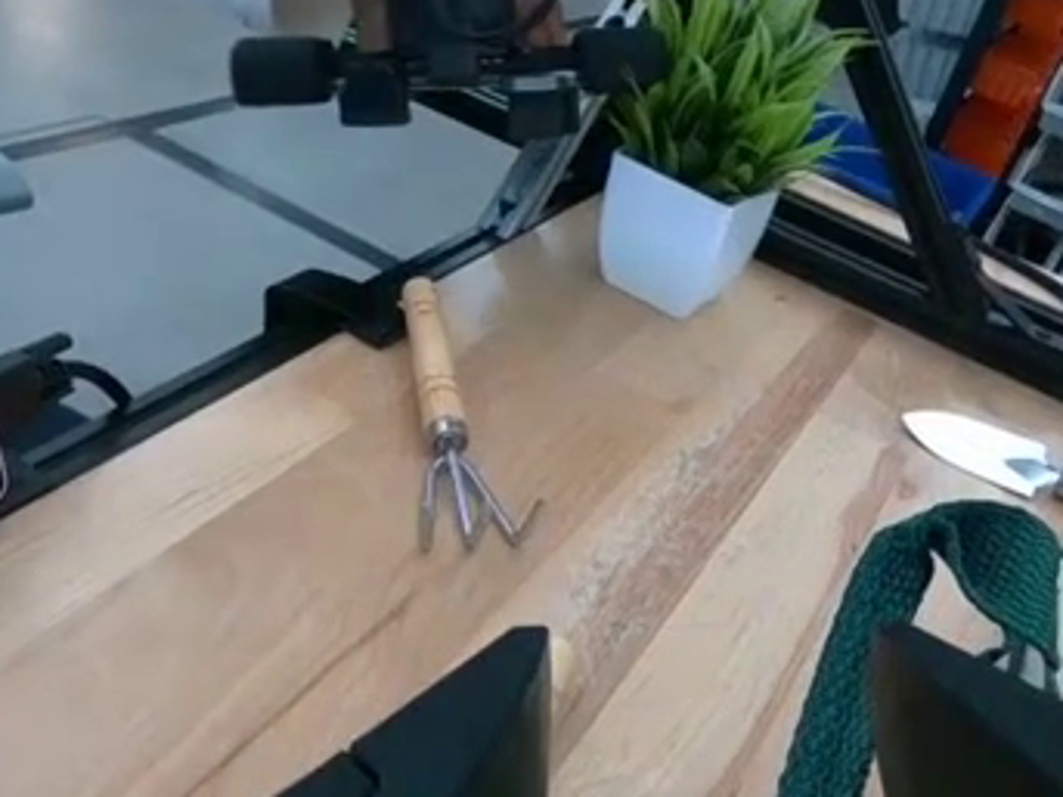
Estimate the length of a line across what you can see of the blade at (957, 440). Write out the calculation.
True size ≈ 7.3 cm
Opposite edges: (902, 418), (1052, 478)
Apparent size = √((1052 - 902)² + (478 - 418)²) = 162 px
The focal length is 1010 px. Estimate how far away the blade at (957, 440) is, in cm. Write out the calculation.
Distance from the camera = focal length · true size / apparent size = 1010 · 7.3 / 162 = 45.5 cm
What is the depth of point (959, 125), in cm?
245.5
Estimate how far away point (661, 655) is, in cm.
33.0
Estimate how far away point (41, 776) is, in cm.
24.8
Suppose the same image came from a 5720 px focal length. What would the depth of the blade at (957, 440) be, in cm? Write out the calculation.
Distance from the camera = focal length · true size / apparent size = 5720 · 7.3 / 162 = 257.8 cm
